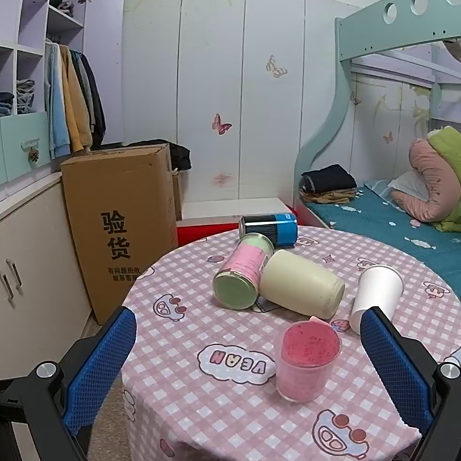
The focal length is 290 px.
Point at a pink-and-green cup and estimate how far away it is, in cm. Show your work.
Pixel: (243, 271)
Opposite edges: (223, 264), (260, 276)
Apparent size = sqrt((260 - 223)^2 + (276 - 264)^2) = 39 px
Physical size: about 5.5 cm
Depth = focal length * physical size / apparent size = 290 * 5.5 / 39 = 40.9 cm
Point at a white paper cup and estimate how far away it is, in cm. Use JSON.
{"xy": [375, 298], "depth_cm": 34.6}
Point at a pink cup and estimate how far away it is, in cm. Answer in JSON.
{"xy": [307, 362], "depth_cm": 24.8}
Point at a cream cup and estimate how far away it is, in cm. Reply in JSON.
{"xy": [303, 284], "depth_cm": 37.8}
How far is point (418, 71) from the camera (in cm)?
170.3
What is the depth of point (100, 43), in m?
1.311
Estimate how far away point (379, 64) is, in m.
1.655
